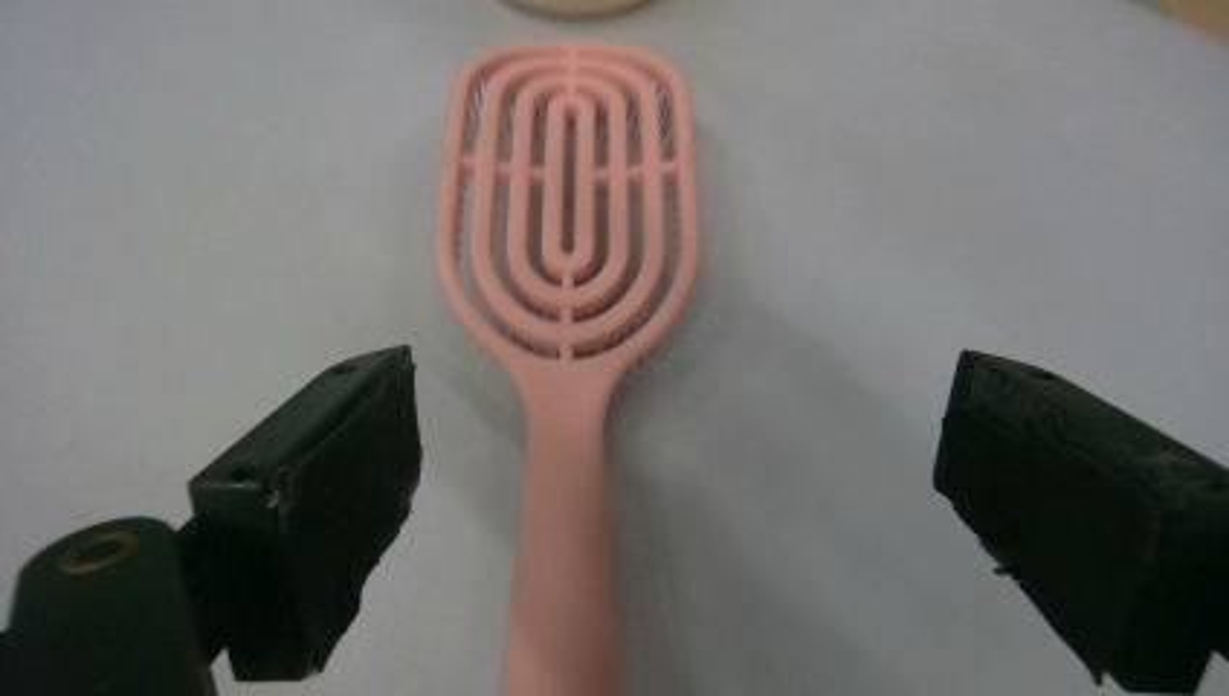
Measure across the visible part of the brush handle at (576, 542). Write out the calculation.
True size ≈ 2.2 cm
Opposite edges: (520, 542), (613, 542)
Size in pixels = 613 - 520 = 93 px
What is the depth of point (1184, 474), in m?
0.062
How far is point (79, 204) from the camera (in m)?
0.207
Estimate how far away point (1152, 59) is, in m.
0.242
